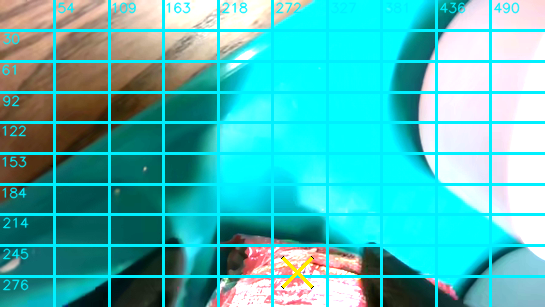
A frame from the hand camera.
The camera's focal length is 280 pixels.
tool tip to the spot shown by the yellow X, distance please 1.2 centimetres
